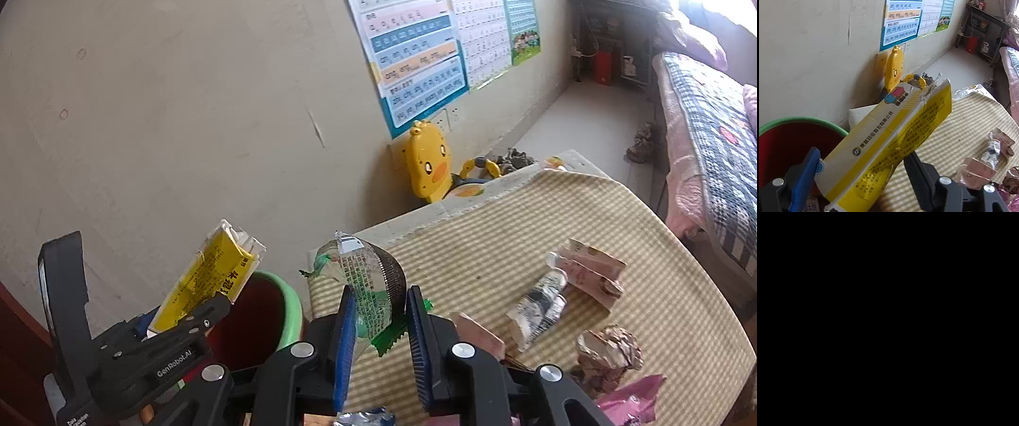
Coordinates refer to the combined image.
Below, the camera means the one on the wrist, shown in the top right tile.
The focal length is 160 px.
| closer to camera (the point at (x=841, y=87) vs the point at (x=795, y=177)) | the point at (x=795, y=177) |
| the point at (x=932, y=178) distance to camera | 82 mm |
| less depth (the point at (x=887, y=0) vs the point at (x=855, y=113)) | the point at (x=855, y=113) |
